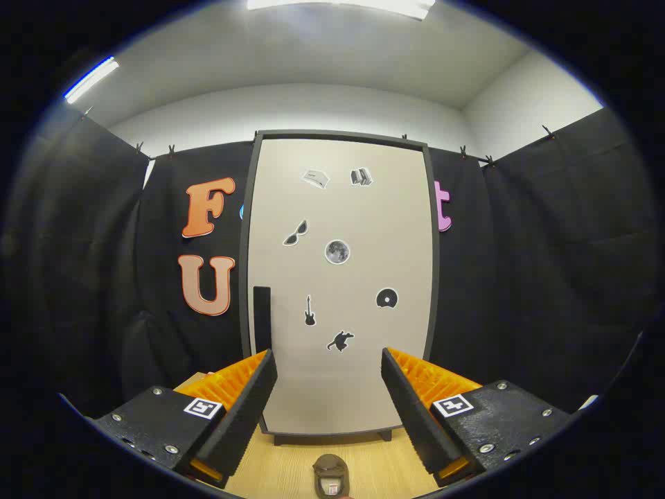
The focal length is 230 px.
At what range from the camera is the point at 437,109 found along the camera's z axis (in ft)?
4.823

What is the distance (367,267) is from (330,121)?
53.41 inches

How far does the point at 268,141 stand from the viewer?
1.350 feet

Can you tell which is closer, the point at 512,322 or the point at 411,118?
the point at 512,322

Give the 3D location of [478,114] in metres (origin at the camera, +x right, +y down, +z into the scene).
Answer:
(1.295, -1.395, 1.336)

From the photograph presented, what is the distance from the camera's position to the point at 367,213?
408 mm

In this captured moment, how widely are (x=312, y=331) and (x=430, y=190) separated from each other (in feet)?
1.295

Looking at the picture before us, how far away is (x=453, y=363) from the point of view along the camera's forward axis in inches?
34.51

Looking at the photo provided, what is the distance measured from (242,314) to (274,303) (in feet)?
0.217

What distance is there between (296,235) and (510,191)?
117.1 cm

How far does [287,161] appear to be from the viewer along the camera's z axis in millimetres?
407

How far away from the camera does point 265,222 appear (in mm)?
388

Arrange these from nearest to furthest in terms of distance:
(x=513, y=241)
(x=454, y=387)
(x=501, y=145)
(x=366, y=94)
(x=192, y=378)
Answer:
(x=454, y=387), (x=192, y=378), (x=513, y=241), (x=501, y=145), (x=366, y=94)

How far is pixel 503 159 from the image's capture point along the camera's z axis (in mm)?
911

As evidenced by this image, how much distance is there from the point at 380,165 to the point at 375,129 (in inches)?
46.59

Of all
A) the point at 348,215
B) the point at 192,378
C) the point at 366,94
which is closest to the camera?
the point at 348,215

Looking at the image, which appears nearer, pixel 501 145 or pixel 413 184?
pixel 413 184

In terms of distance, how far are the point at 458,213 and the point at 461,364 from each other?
2.876ft

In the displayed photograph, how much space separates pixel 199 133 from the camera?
1.115 meters

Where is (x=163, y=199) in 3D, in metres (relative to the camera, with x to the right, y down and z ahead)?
(-0.865, -0.306, 0.912)

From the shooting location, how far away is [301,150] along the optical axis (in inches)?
16.27

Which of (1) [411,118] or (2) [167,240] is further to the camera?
(1) [411,118]

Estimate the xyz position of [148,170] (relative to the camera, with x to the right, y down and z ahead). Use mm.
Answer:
(-1097, -567, 950)
